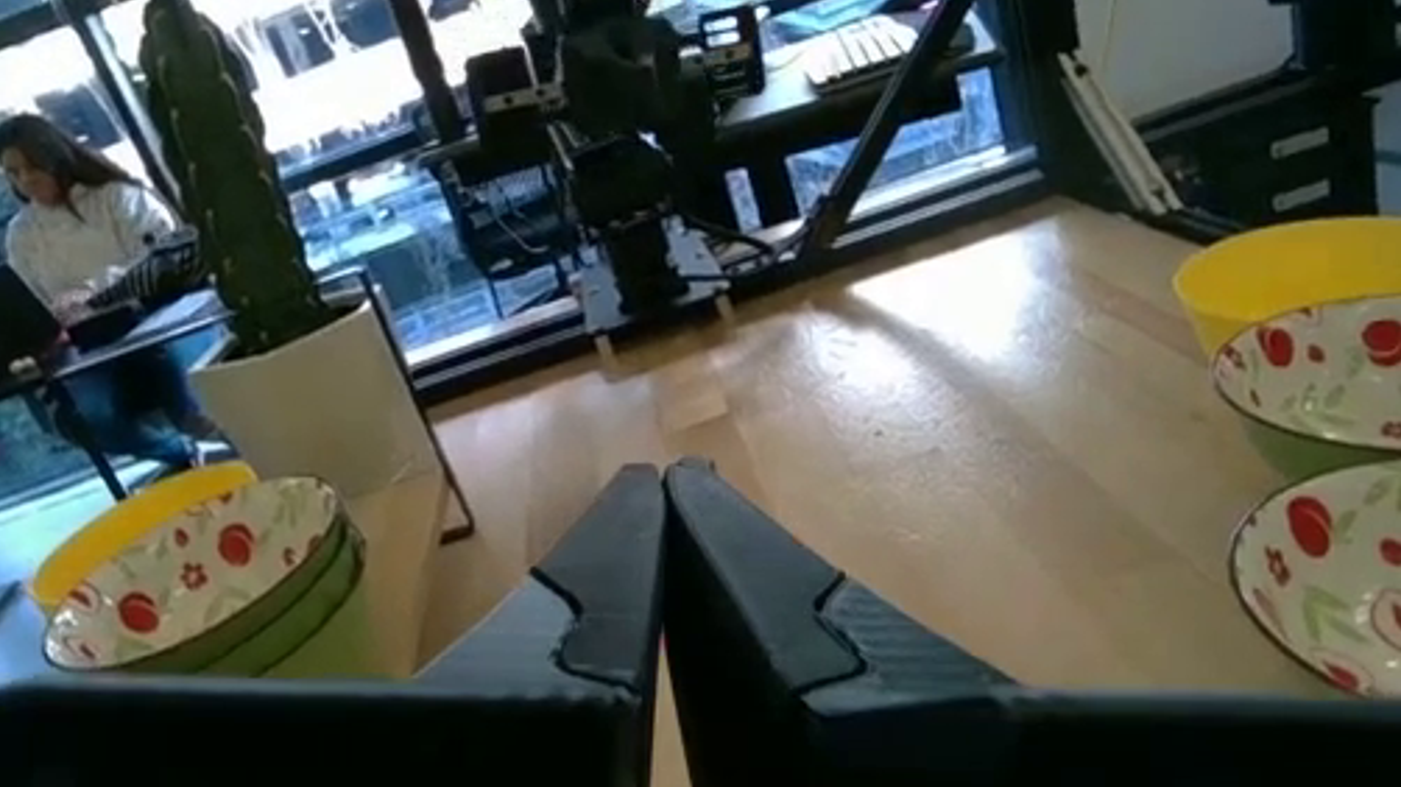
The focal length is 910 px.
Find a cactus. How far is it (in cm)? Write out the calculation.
Position in the image: (199, 104)
Edges: (175, 177), (262, 146)
Span in pixels = sqrt((262 - 175)**2 + (177 - 146)**2) = 92 px
Physical span ~ 5.9 cm
Distance from the camera = focal length * physical span / span in pixels = 910 * 5.9 / 92 = 58.4 cm
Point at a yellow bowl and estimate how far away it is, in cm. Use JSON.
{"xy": [1285, 266], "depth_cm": 46.9}
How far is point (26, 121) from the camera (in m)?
2.44
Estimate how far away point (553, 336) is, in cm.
80.3
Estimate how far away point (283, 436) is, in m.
0.58
